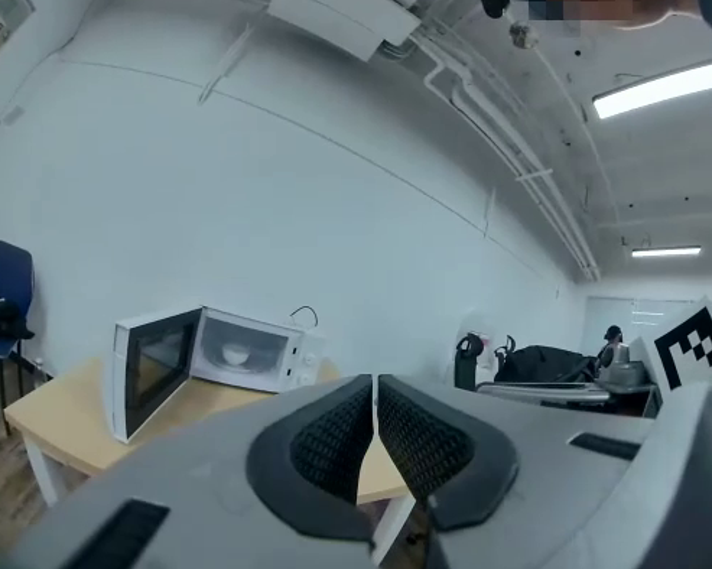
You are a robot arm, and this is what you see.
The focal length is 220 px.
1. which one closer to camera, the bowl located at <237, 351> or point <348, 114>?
the bowl located at <237, 351>
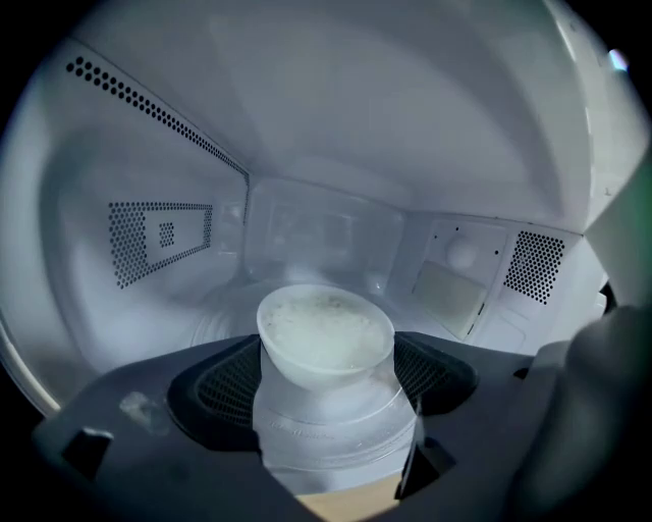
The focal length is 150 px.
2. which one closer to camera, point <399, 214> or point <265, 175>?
point <265, 175>
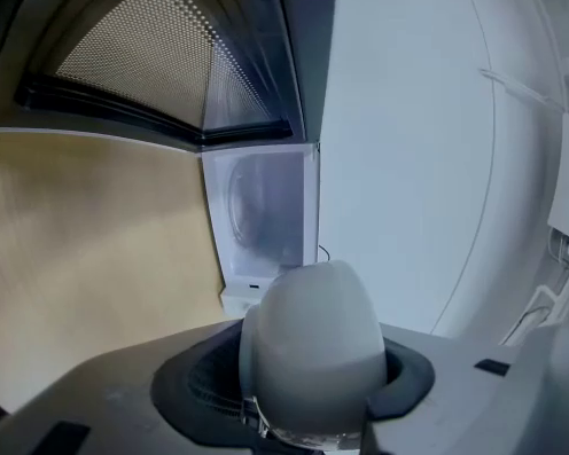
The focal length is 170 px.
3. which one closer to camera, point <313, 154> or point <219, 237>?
point <313, 154>
